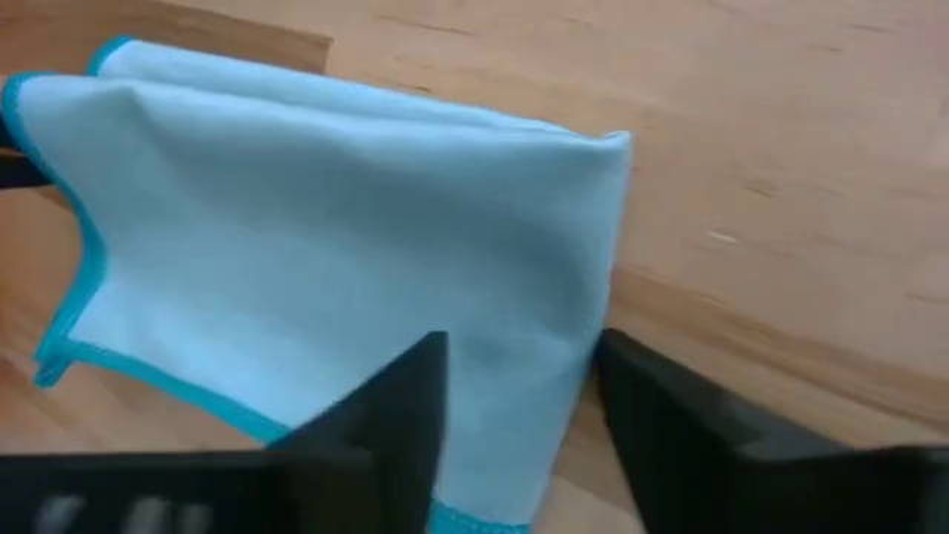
How far is it from the fingertips to the towel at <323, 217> in centimeters? Round it. -> 7 cm.
Find the gripper-frame vertical offset from the pointing axis to the teal hem at <61, 350>. Measure in centimeters. Round it. -> Down: 3 cm.
How far past the fingertips, in the pointing direction, is the teal hem at <61, 350> in centimeters? Round it. -> 6 cm.
To get my fingers lined up with the teal hem at <61, 350>, which way and how far do I move sideways in centimeters? Round it. -> Left: 16 cm.
